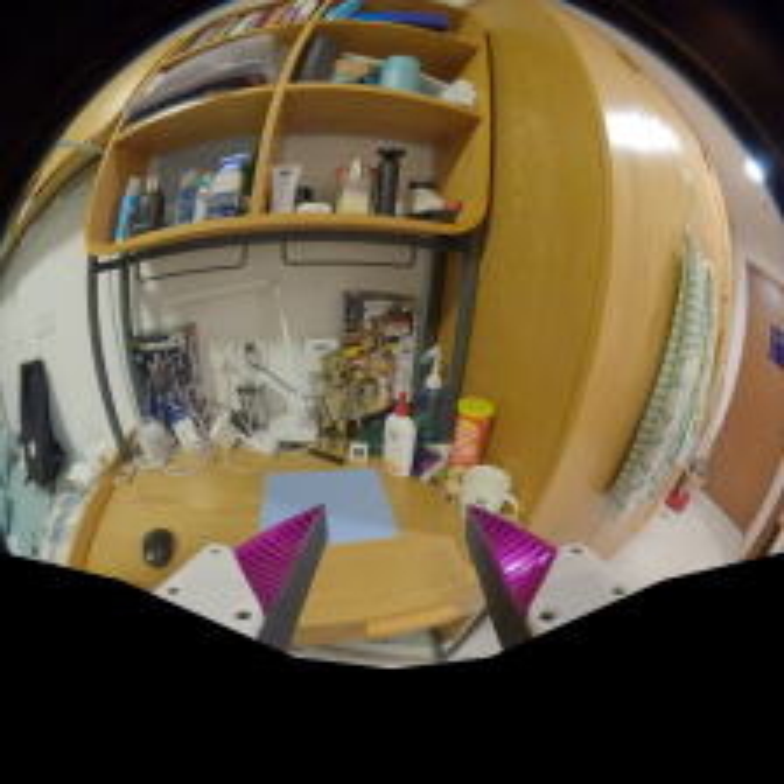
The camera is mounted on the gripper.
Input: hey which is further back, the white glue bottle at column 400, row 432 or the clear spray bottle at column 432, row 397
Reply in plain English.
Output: The clear spray bottle is deeper.
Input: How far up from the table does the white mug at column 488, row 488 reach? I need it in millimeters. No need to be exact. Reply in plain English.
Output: It stands 96 mm high.
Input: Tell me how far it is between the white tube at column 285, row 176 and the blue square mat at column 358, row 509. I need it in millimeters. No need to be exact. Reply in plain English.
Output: About 668 mm, straight-line.
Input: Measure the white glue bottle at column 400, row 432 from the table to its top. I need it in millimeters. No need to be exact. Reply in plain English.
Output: It's 189 mm tall.
